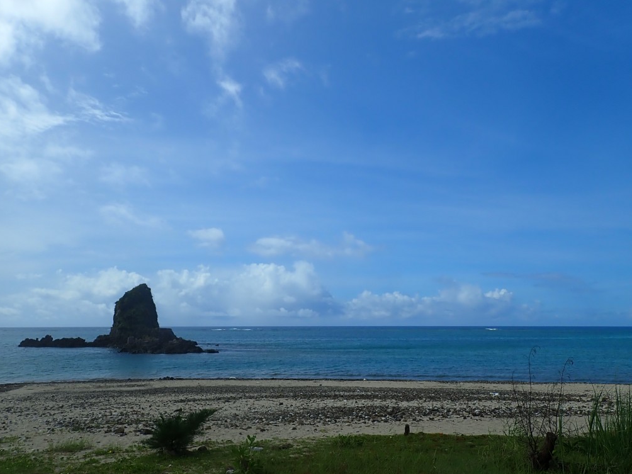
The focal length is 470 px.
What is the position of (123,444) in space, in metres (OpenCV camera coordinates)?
(-6.36, 6.87, 15.51)

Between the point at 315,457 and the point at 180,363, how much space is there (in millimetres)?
60545

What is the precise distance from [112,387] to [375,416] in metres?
25.6

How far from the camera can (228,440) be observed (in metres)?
16.1

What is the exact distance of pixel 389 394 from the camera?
30676mm

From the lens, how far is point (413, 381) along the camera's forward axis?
41.3 meters

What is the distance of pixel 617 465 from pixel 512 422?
11.7 metres

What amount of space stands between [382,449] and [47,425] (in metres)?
15.0

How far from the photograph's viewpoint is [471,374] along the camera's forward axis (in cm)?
5029

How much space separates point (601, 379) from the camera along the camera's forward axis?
1727 inches

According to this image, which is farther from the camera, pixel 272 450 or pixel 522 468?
pixel 272 450

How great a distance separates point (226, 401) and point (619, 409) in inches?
859

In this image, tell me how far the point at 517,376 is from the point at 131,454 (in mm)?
44666

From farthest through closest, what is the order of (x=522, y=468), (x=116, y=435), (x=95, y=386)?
(x=95, y=386) > (x=116, y=435) > (x=522, y=468)

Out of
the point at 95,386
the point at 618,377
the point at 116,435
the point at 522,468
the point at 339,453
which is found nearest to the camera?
the point at 522,468

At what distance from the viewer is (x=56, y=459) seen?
13.2 m

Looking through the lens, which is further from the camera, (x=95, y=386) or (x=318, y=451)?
(x=95, y=386)

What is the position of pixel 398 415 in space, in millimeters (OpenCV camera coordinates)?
(3837, 8292, 21866)

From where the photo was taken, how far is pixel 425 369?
55405mm

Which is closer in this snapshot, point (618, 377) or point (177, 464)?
point (177, 464)

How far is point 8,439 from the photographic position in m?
16.7

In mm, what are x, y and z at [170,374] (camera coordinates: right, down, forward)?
(-16434, 15694, 53286)

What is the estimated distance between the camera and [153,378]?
1844 inches
